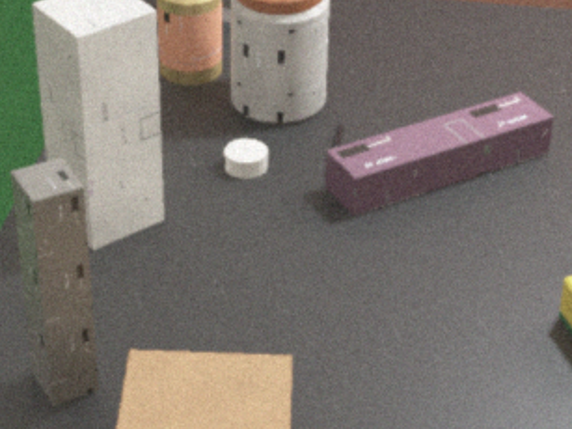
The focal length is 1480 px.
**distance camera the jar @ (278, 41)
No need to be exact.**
~4 feet

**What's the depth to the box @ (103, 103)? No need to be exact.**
~4 feet

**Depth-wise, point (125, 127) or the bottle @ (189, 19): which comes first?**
Point (125, 127)

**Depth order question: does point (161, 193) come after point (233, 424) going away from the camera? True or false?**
True

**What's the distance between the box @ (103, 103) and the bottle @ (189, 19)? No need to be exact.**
~1 foot

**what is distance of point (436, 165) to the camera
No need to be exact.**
~4 feet

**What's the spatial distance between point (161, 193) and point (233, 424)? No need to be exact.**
~1 foot

